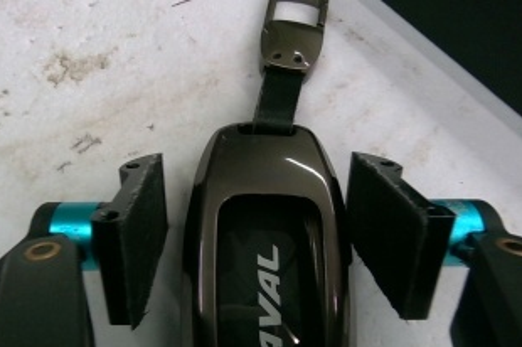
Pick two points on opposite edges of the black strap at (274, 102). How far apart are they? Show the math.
True size ≈ 1.1 cm
Opposite edges: (259, 99), (296, 107)
Size in the image = √((296 − 259)² + (107 − 99)²) = 38 px
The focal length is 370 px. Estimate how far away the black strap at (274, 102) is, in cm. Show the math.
Depth = focal length × true size ÷ size in the image = 370 × 1.1 ÷ 38 = 10.7 cm
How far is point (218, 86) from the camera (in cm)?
12.3
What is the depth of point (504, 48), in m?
0.11
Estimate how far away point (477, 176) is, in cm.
11.3
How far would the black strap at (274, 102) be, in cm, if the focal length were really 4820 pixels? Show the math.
Depth = focal length × true size ÷ size in the image = 4820 × 1.1 ÷ 38 = 139.5 cm
